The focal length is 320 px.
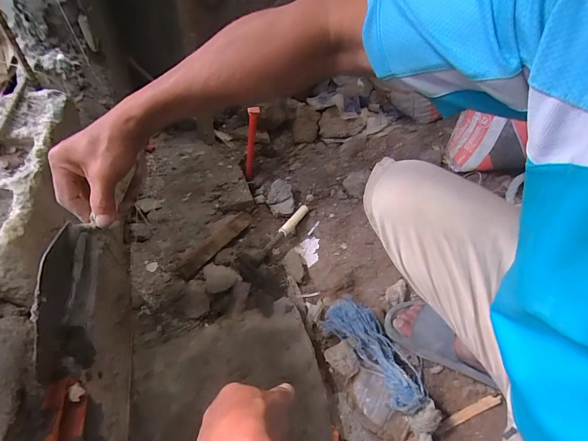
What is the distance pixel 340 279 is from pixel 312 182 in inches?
13.14

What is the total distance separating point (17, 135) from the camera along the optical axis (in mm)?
477

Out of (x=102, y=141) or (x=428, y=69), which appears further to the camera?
(x=102, y=141)

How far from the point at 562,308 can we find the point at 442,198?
0.709ft

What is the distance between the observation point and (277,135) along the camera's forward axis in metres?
1.064

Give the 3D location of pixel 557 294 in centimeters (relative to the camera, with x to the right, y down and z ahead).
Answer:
(18.7, 5.3, 22.8)

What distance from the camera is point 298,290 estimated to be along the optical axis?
31.90 inches

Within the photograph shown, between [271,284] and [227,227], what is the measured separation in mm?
191

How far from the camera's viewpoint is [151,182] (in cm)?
91.3

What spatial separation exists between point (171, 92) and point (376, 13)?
22.1cm

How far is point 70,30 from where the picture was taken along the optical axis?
2.058ft

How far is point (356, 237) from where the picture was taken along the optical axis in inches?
34.94

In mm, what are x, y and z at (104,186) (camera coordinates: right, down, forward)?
(-219, -40, 371)

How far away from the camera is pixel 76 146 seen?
1.190ft

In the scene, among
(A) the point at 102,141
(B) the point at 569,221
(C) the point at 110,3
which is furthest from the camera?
(C) the point at 110,3

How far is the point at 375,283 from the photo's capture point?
799mm

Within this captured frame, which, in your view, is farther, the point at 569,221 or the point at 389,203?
the point at 389,203

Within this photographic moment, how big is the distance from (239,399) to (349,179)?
777mm

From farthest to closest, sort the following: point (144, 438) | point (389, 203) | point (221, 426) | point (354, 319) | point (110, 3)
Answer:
point (110, 3), point (354, 319), point (144, 438), point (389, 203), point (221, 426)

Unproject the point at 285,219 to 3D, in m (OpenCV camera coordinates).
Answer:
(-0.025, -0.004, 0.945)

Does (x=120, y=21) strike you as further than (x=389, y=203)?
Yes

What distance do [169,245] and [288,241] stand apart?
1.045 ft

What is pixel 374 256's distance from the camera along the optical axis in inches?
33.33
